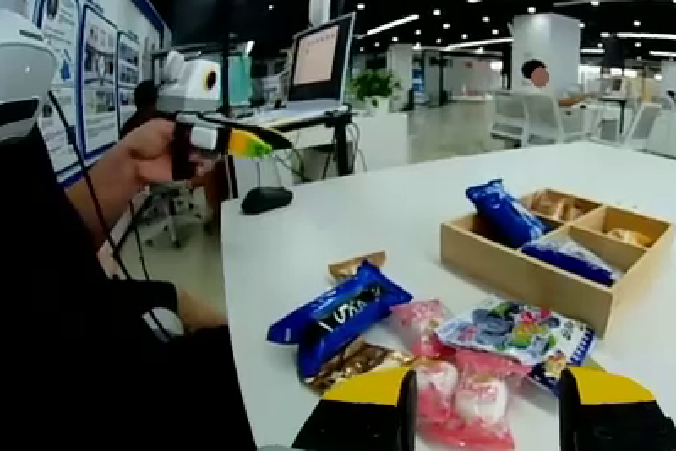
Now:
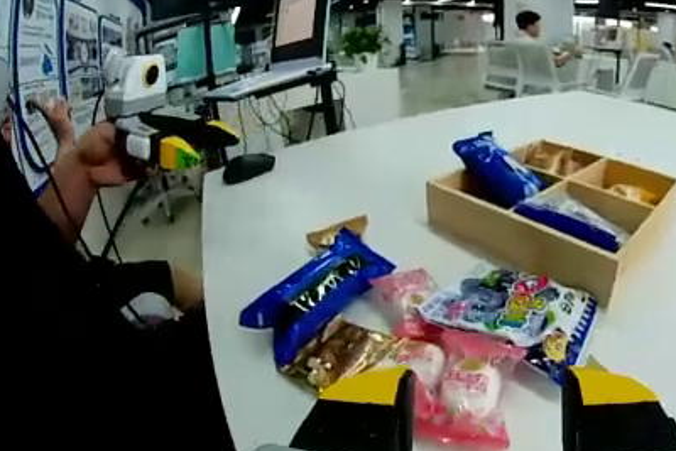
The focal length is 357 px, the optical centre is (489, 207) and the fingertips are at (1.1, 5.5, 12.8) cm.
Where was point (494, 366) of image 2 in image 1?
[502, 380]
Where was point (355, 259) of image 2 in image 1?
[376, 288]
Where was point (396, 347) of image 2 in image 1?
[414, 364]
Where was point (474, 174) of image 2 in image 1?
[484, 218]
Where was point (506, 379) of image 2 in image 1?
[512, 393]
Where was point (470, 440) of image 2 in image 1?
[480, 443]
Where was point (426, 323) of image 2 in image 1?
[442, 345]
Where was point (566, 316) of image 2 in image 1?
[566, 341]
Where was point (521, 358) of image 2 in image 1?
[526, 375]
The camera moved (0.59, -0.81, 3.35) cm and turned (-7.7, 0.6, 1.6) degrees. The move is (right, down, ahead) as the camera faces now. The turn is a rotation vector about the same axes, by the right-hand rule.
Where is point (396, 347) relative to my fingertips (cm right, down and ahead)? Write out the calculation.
Same point in image 1: (414, 364)
Lens distortion: too large to triangulate
Estimated depth ≈ 19.6 cm
Right of the camera ≈ -5.5 cm
Down from the camera ≈ 8.3 cm
Offset = (right, down, depth) − fingertips = (-5.5, 8.3, 19.6) − (1.1, 5.5, 12.8) = (-6.6, 2.8, 6.8) cm
If I closed now, would that point be between the fingertips? no
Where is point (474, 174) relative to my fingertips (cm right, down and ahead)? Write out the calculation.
Same point in image 1: (484, 218)
Lens distortion: small
With the camera's turn undone = (484, 218) rotated by (7.7, -0.6, -1.6) degrees = (480, 170)
Disparity in x = 480 − 474 = 6 px, too small to triangulate
Estimated depth ≈ 37.1 cm
Right of the camera = (x − centre x) × depth / focal length = (474 − 489) × 37.1 / 357 = -1.6 cm
Down from the camera = (y − centre y) × depth / focal length = (174 − 207) × 37.1 / 357 = -3.4 cm
Offset = (right, down, depth) − fingertips = (-1.6, -3.4, 37.1) − (1.1, 5.5, 12.8) = (-2.7, -8.9, 24.3) cm
If I closed now, would that point be between the fingertips? no
